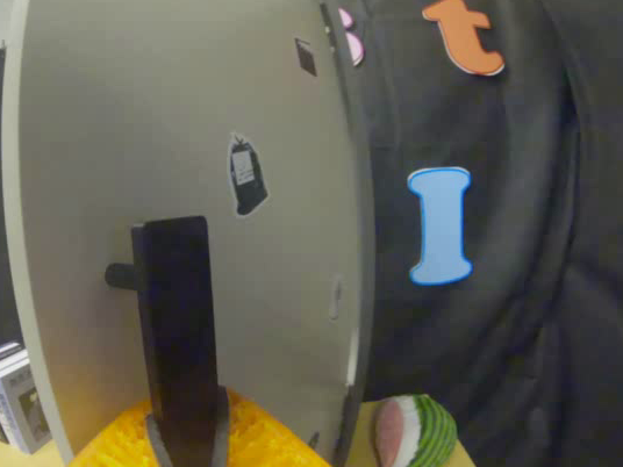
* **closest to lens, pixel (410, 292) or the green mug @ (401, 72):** No green mug in this image
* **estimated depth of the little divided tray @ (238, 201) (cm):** Not in view
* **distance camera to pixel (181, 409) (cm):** 10.3
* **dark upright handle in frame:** True
